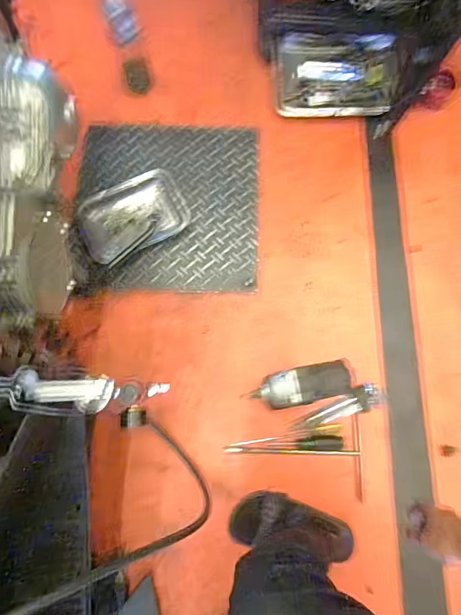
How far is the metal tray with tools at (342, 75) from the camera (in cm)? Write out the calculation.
Edges: (273, 61), (409, 61)
Real size ≈ 39.4 cm
Apparent size = 409 - 273 = 136 px
Focal length ≈ 390 px
Distance from the camera = focal length × real size / apparent size = 390 × 39.4 / 136 = 113.0 cm
